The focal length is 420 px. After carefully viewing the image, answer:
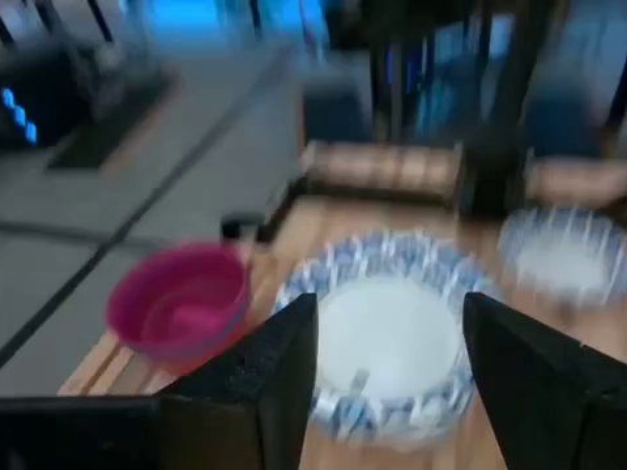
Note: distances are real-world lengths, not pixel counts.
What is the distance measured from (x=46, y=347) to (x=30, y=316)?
24.7 centimetres

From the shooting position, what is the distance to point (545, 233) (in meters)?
0.661

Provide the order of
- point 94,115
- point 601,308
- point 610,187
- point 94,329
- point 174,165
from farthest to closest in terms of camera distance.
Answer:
point 94,115, point 174,165, point 94,329, point 610,187, point 601,308

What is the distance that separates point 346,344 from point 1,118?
3952 millimetres

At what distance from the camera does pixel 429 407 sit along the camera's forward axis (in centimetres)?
29.6

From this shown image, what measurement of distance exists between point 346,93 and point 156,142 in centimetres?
146.1

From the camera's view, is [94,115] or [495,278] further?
[94,115]

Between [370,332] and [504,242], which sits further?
[504,242]

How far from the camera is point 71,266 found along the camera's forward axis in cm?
221.5

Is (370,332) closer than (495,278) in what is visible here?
Yes

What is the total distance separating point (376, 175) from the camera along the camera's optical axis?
85.3cm

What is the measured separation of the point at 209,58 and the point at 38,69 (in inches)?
63.60

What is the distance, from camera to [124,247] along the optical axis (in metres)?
2.276

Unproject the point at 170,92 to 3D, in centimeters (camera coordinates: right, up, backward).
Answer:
(-124.4, 125.7, -384.5)

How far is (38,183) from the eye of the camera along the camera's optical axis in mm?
2928

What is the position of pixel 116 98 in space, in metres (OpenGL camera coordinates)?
(-1.718, 1.202, -3.890)

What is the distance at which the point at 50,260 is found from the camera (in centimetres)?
227.7

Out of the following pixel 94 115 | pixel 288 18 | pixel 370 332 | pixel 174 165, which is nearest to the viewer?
pixel 370 332

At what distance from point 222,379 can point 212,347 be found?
320 millimetres

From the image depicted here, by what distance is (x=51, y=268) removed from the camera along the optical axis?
222.8cm

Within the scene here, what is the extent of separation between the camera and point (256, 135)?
302.6 cm

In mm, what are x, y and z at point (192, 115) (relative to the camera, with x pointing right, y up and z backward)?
(-941, 942, -3436)

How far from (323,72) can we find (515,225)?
11.140ft
